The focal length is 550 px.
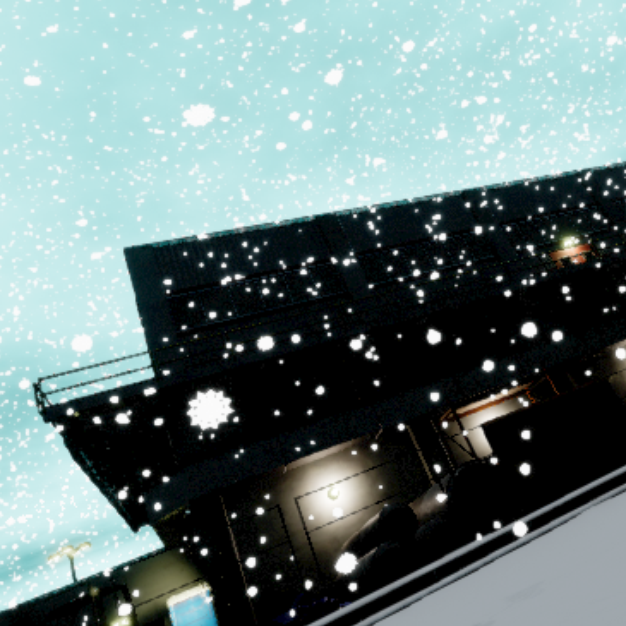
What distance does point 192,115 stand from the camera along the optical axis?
3.14m

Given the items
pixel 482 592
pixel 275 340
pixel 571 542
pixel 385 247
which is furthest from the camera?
pixel 385 247

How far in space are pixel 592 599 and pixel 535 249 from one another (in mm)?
26372

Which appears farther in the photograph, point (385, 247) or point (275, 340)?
point (385, 247)

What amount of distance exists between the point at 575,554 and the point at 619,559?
1.29 m

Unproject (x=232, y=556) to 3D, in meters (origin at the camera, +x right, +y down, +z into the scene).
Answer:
(-2.35, 7.61, 18.13)

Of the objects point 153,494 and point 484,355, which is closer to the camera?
point 153,494

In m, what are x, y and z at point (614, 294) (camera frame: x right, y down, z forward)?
(15.28, -0.95, 25.57)

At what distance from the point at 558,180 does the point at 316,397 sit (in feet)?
62.7

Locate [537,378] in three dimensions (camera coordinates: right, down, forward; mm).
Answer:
(8881, 2569, 20492)

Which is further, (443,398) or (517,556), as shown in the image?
(443,398)

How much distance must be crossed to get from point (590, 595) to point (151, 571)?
84.6ft

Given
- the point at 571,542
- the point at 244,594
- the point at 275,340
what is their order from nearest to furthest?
the point at 571,542 < the point at 244,594 < the point at 275,340

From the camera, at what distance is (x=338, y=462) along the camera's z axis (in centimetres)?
2009

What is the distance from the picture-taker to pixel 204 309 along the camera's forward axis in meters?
22.7

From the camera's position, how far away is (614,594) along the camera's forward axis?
7.75 ft

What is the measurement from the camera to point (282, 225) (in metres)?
25.1

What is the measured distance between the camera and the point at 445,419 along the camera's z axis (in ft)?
66.7

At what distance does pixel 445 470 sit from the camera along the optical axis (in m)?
20.1

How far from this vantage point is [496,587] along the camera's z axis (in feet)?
15.0

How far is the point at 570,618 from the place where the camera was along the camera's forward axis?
7.71 ft

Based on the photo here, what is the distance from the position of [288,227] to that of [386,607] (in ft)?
63.3

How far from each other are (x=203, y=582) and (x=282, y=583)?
8509mm
